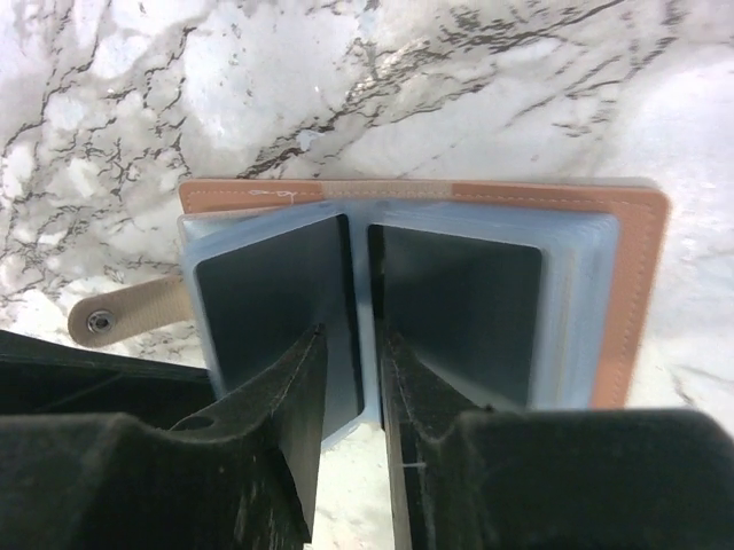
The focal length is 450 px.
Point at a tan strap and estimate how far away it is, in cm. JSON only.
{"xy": [120, 312], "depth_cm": 17.9}
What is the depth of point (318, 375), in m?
0.131
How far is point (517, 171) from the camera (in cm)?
13.1
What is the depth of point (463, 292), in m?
0.129
